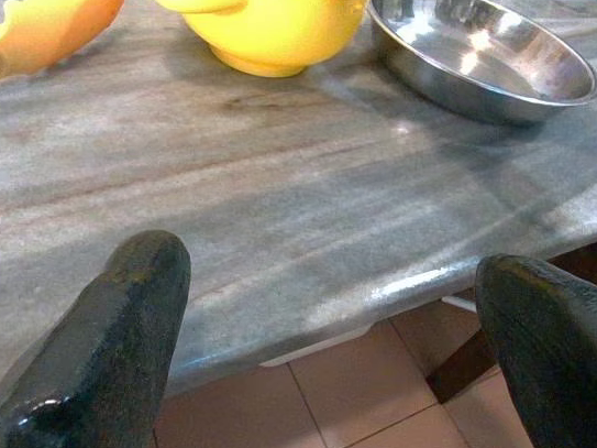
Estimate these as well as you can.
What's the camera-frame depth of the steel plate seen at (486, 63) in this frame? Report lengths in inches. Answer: ~11.6 inches
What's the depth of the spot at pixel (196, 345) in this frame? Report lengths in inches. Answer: ~5.3 inches
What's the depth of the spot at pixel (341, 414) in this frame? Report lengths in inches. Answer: ~32.8 inches
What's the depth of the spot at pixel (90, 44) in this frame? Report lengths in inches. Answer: ~8.7 inches
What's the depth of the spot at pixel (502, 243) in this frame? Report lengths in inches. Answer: ~7.7 inches
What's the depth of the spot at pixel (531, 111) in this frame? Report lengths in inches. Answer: ~9.4 inches
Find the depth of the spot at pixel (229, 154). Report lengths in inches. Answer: ~7.5 inches
